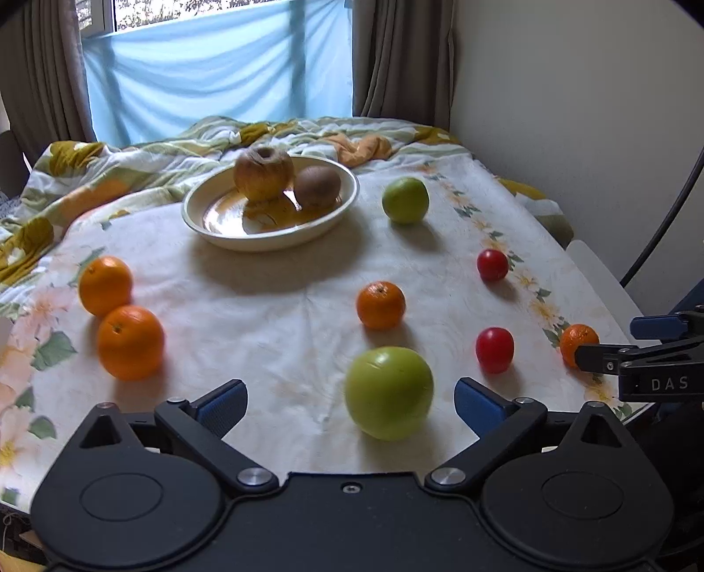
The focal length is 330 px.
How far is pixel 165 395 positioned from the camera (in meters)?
0.197

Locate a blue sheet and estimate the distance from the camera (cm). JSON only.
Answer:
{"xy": [220, 75], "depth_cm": 110.7}

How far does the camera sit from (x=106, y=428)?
73mm

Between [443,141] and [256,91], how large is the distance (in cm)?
88.1

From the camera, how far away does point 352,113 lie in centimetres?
134.9

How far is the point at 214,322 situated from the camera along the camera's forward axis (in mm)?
243

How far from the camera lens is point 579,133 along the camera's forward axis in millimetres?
619

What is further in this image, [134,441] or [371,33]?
[371,33]

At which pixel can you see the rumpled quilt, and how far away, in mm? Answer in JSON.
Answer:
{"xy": [132, 163], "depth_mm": 722}

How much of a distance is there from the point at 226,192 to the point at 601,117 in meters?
0.851

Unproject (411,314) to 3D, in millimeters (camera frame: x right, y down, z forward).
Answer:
(47, 6, 254)

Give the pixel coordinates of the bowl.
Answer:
(229, 233)

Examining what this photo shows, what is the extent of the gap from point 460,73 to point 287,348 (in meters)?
1.381

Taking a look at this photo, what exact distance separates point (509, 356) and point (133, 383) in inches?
10.72

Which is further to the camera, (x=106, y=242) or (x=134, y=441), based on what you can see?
(x=106, y=242)

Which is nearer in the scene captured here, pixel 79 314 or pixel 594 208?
pixel 79 314

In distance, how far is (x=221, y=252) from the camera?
300 millimetres

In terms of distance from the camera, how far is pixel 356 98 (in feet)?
4.144

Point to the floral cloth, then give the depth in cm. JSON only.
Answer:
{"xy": [273, 317], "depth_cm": 24.9}

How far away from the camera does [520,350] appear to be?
0.233m

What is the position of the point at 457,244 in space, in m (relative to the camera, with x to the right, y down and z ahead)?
(0.108, -0.064, 0.320)
